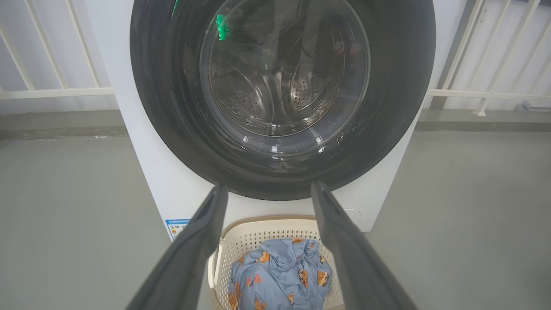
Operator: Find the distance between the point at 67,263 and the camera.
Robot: The depth is 0.529 meters.
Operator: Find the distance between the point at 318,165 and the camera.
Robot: The depth is 0.428 meters.
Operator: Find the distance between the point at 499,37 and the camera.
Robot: The depth is 1.002 meters.
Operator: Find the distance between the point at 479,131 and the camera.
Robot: The depth is 1.200 meters.
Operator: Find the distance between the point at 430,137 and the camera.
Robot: The depth is 1.169 meters.
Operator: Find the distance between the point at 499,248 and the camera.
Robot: The depth is 0.584 meters.
